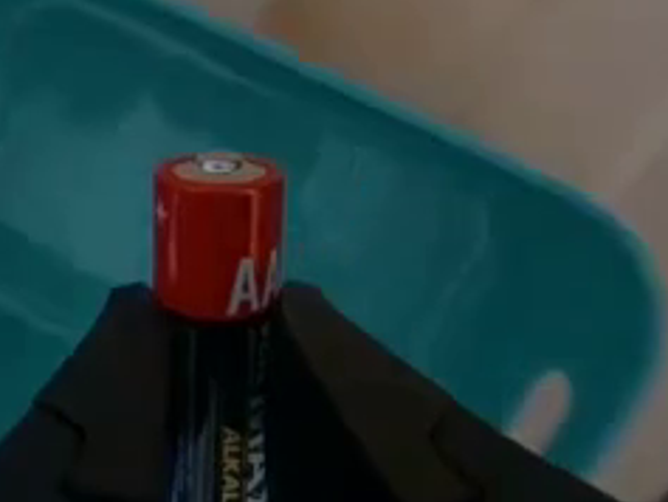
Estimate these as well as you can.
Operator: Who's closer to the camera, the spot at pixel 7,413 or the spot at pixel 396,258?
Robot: spot at pixel 7,413
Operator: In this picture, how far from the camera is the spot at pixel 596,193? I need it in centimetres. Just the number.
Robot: 22.9
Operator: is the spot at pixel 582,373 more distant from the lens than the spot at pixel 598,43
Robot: no
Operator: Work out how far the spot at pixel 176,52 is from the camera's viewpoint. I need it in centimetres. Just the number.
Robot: 20.7
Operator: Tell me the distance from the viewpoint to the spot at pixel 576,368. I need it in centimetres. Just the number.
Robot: 19.1
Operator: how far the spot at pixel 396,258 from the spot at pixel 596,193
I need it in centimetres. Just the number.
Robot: 4.8
